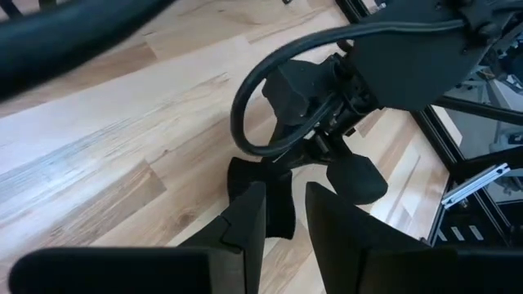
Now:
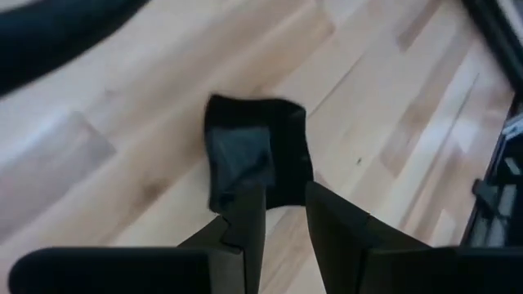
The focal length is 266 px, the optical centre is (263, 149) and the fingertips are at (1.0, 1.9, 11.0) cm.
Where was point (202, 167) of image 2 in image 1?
[221, 204]
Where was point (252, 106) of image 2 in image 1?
[259, 167]
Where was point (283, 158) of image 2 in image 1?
[277, 204]
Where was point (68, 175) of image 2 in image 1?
[134, 202]
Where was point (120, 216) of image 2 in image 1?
[163, 234]
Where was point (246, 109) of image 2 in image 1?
[255, 169]
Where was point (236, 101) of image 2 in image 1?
[248, 162]
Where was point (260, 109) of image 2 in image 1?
[263, 170]
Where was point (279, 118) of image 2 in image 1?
[273, 177]
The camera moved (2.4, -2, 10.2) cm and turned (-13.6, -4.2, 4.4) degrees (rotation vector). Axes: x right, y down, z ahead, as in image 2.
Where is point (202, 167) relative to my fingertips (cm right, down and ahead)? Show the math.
Same point in image 1: (221, 204)
Lens distortion: small
With the camera's turn undone = (221, 204) rotated by (13.6, 4.2, -4.4) degrees = (243, 142)
Shift in x = 243 - 202 = 41 px
Pixels from centre = 243 - 263 = -20 px
Depth = (focal length * move right - pixels from centre * move ahead) / shift = (266 * 2.4 - (-20) * 10.2) / 41 = (638.4 - (-204)) / 41 = 842.4 / 41 = 20.5 cm
Right of the camera = (x - centre x) * depth / focal length = (202 - 263) * 20.5 / 266 = -4.7 cm
Down from the camera = (y - centre y) * depth / focal length = (167 - 149) * 20.5 / 266 = 1.4 cm
Offset = (right, down, depth) - fingertips = (-4.7, 1.4, 20.5) - (1.0, 1.9, 11.0) = (-5.7, -0.5, 9.5) cm
Between the fingers? no
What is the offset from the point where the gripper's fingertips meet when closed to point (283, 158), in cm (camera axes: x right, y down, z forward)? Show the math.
Same point in image 1: (277, 204)
Lens distortion: small
With the camera's turn undone = (277, 204) rotated by (13.6, 4.2, -4.4) degrees = (298, 138)
Shift in y = 138 - 158 = -20 px
Pixels from centre = 138 - 149 = -11 px
Depth = (focal length * move down - pixels from centre * move ahead) / shift = (266 * (-2) - (-11) * 10.2) / (-20) = (-532 - (-112.2)) / (-20) = -419.8 / (-20) = 21.0 cm
Right of the camera = (x - centre x) * depth / focal length = (283 - 263) * 21.0 / 266 = 1.6 cm
Down from the camera = (y - centre y) * depth / focal length = (158 - 149) * 21.0 / 266 = 0.7 cm
Offset = (right, down, depth) - fingertips = (1.6, 0.7, 21.0) - (1.0, 1.9, 11.0) = (0.6, -1.2, 10.0) cm
Between the fingers? no
